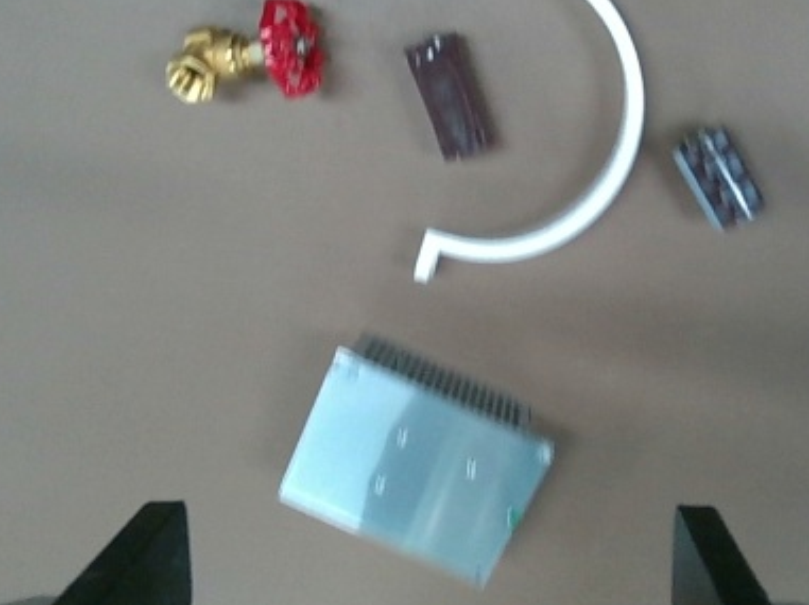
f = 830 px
direction to move the red-and-brass valve to reach the dark brown electrolytic capacitor, left or right: right
In the frame, the red-and-brass valve relative to the grey metal box at [415, 461] is on the left.
The way the grey metal box at [415, 461] must go, vertically in the frame, to land at the red-and-brass valve is up.
